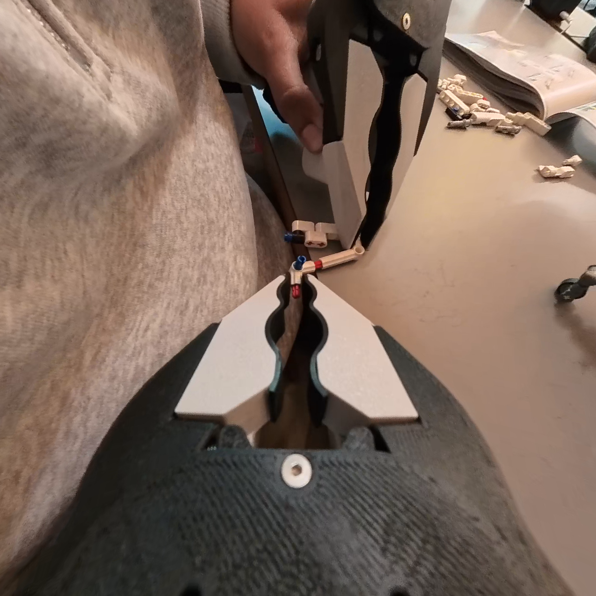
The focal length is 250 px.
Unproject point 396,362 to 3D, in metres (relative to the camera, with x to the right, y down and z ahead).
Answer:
(0.031, 0.020, 0.079)

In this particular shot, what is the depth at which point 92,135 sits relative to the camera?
7.2cm

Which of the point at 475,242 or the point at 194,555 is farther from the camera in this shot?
the point at 475,242

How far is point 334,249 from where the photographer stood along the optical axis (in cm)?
17.3

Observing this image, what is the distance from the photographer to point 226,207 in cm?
14.3

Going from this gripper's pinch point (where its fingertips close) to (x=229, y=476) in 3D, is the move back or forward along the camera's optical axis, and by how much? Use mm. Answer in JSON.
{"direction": "back", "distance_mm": 104}

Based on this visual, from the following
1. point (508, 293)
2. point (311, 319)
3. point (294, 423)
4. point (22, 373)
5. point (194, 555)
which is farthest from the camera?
point (508, 293)

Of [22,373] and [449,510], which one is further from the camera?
[22,373]

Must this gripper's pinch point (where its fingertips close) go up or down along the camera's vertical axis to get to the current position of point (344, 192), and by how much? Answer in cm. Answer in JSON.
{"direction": "up", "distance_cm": 4.7}

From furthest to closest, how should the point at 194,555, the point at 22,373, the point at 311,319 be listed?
the point at 311,319, the point at 22,373, the point at 194,555

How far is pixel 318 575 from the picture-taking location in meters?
0.038

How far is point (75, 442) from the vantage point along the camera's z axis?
3.26 inches

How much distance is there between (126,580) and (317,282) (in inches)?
4.12

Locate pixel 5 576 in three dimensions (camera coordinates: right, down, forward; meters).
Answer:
(-0.081, 0.077, 0.069)

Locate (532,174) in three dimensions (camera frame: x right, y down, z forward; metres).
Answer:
(0.230, -0.121, 0.245)

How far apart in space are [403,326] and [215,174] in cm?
14.5

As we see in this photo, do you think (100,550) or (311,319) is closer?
(100,550)

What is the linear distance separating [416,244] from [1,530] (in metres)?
0.230

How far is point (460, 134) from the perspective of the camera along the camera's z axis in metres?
0.256

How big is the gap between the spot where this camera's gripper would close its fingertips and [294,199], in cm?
6.8

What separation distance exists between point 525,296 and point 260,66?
0.770 feet

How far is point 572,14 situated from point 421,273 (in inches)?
30.83

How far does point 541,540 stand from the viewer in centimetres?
11.7

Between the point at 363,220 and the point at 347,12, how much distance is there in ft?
0.302

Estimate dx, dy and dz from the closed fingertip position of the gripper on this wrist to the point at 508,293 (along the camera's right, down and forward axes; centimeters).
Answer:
(14.9, 1.1, 2.5)

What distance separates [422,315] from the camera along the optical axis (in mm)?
160

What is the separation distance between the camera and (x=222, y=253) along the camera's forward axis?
132 millimetres
